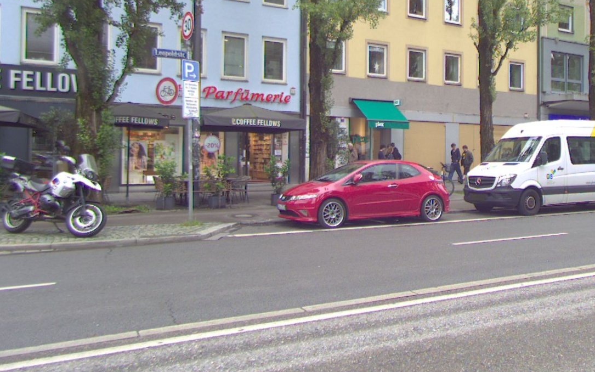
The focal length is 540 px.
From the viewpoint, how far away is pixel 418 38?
2554 centimetres

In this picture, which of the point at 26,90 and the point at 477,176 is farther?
the point at 26,90

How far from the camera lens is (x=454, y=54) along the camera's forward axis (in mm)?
26644

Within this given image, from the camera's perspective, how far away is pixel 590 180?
14690 millimetres

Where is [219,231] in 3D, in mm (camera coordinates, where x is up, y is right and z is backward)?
(-830, -1484, -10935)

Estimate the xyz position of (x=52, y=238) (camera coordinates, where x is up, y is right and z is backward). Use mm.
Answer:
(-812, -4013, -9717)

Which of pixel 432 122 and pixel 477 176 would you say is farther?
pixel 432 122

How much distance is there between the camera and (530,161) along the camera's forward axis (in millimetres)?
13773

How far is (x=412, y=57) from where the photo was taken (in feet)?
102

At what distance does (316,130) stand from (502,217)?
6809mm

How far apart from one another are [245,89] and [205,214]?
1038cm

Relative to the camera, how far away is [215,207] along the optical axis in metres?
14.3

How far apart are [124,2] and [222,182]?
17.5ft

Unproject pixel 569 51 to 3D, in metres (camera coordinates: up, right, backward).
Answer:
(7.58, 16.03, -29.63)

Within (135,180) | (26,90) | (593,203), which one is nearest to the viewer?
(593,203)

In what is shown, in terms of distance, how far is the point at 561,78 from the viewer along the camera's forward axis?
2944cm

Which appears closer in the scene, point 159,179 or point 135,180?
point 159,179

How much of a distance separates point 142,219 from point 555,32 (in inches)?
1050

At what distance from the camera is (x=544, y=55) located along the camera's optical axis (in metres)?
28.6

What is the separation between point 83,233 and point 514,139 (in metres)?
11.9

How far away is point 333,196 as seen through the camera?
11.7 m

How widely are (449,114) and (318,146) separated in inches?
461

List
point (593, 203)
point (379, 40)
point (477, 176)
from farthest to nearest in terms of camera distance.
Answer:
point (379, 40) → point (593, 203) → point (477, 176)
